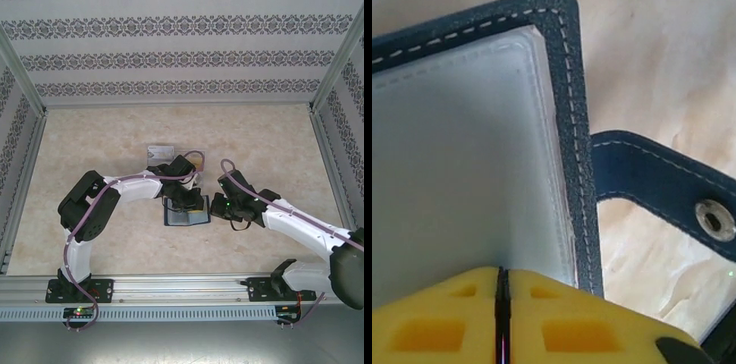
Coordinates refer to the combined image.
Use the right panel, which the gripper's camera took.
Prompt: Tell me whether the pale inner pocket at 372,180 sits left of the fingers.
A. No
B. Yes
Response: B. Yes

